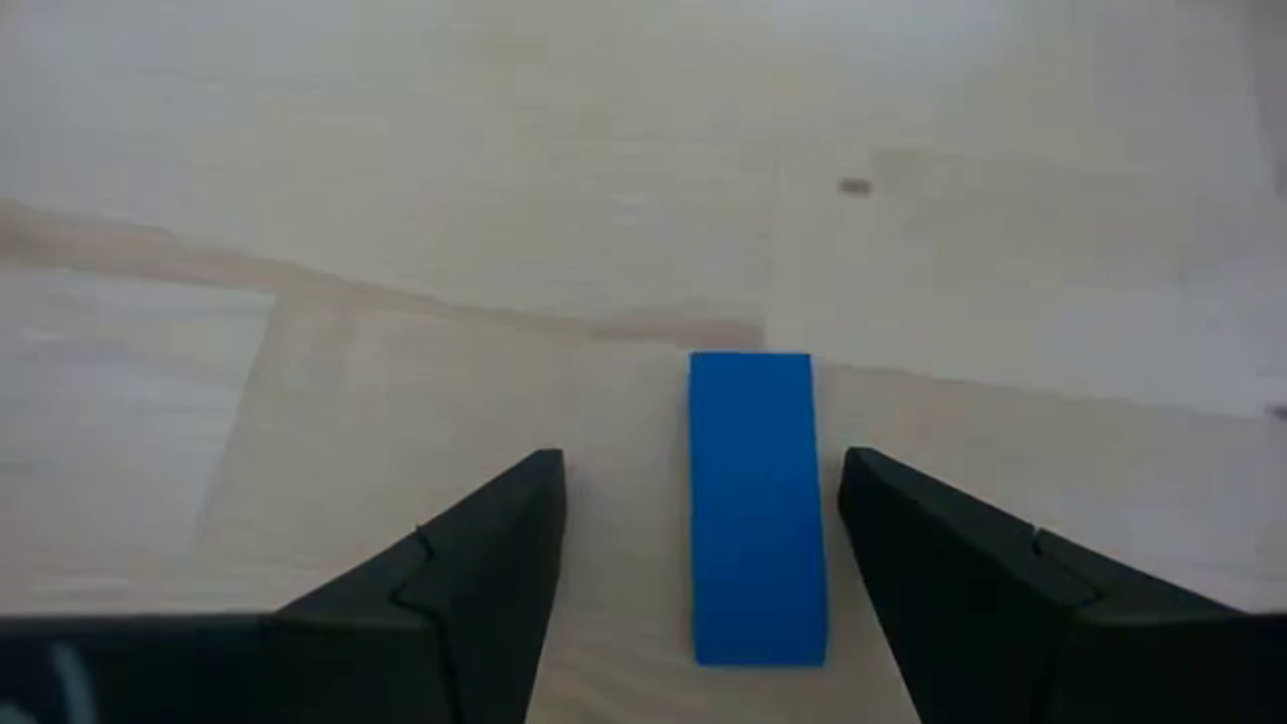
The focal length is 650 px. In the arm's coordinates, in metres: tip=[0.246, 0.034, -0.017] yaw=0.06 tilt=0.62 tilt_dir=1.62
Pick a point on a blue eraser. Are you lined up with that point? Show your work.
Blue eraser: at (759, 505)
Spot straight below the gripper: (708, 481)
Gap right in the image ~ 0.007 m
Gap up in the image ~ -0.004 m
Image right, in the arm's axes = (cos(yaw), sin(yaw)) = (cos(0.06), sin(0.06)) = (0.998, 0.060)
Image up, in the arm's axes = (-sin(yaw), cos(yaw)) = (-0.060, 0.998)
Move = gap right * image right + gap up * image up = 0.007 * (0.998, 0.060) + (-0.004) * (-0.060, 0.998) = (0.007, -0.004) m
Target = tip + move = (0.246, 0.034) + (0.007, -0.004) = (0.253, 0.030) m
Distance to move = sqrt(0.007**2 + (-0.004)**2) = 0.008 m
Lined up (within 0.02 m)? 0.008 < 0.02, so yes
